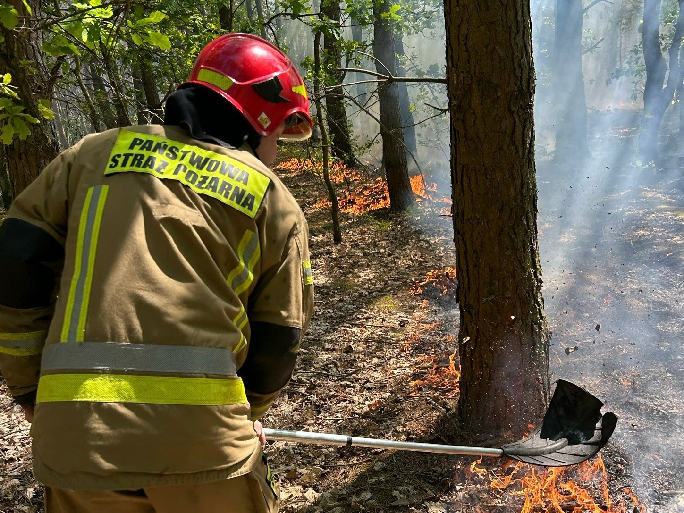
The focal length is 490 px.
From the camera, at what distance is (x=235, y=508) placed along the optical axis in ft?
5.73

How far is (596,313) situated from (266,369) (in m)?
5.18

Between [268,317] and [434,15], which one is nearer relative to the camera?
[268,317]

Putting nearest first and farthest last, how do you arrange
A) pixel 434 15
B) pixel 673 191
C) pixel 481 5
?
1. pixel 481 5
2. pixel 673 191
3. pixel 434 15

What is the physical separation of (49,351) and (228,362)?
57 centimetres

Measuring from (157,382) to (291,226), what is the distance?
715 mm

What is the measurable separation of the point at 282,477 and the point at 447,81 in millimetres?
3091

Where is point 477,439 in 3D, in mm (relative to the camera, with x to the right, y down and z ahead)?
(1017, 1367, 3660)

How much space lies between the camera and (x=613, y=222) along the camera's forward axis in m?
8.95

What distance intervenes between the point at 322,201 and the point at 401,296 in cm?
517

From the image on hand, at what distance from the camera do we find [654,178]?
11.8 metres

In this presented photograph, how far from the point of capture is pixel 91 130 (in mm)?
35079

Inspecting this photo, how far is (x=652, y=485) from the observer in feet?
11.1

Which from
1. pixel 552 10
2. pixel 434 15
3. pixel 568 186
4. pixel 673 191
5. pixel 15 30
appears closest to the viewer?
pixel 15 30

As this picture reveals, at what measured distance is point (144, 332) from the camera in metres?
1.52

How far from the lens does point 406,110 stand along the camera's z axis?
55.5 feet

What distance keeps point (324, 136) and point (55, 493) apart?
6.61 m

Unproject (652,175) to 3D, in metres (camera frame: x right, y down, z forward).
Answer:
(7.63, -1.98, 12.04)

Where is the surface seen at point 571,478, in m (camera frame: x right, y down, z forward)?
(1.57, 1.52, 3.34)

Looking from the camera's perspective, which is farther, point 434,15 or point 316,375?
point 434,15

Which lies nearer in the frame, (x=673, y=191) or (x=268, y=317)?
(x=268, y=317)

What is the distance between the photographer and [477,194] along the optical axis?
11.0ft

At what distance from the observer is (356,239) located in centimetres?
884
